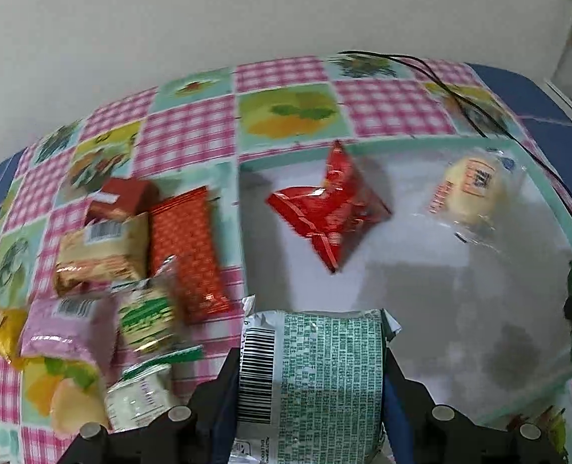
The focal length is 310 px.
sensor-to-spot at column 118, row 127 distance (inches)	14.5
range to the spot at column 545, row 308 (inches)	7.1
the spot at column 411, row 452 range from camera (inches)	2.2
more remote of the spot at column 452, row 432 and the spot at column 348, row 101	spot at column 348, row 101
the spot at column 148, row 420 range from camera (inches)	6.1
